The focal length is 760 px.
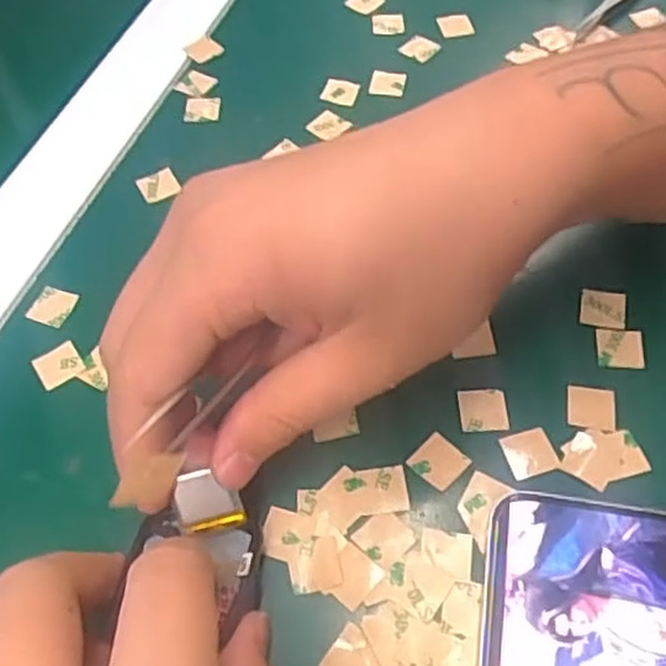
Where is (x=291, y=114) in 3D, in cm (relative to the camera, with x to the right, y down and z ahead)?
(-1.8, -9.7, 33.7)

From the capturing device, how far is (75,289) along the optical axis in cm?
28.8

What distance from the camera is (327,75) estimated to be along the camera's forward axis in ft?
1.166

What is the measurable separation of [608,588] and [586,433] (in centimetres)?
5.2

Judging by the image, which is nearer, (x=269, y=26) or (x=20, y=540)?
(x=20, y=540)

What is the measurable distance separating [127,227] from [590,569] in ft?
0.694

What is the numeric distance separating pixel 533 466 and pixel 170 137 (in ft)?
0.680

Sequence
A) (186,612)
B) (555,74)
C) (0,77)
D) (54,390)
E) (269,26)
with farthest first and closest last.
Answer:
(0,77)
(269,26)
(54,390)
(555,74)
(186,612)

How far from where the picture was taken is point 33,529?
23.3cm

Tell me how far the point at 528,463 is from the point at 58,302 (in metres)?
0.177

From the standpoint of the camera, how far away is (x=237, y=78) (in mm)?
354

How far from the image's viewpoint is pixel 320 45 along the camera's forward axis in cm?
37.0

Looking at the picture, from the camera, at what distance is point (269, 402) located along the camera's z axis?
0.668 ft

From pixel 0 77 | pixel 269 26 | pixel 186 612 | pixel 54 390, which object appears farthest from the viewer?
pixel 0 77

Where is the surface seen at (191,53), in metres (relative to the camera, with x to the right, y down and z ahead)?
(-0.069, -0.135, 0.370)

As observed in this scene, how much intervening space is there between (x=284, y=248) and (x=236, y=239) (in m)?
0.011

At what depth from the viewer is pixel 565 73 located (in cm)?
20.9

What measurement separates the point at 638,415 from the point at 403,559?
0.092 metres

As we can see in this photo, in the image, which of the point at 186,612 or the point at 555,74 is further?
the point at 555,74

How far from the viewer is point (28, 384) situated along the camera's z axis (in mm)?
264

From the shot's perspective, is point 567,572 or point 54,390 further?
point 54,390

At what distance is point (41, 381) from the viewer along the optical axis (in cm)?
26.4

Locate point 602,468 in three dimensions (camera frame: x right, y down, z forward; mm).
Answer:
(85, 42, 239)
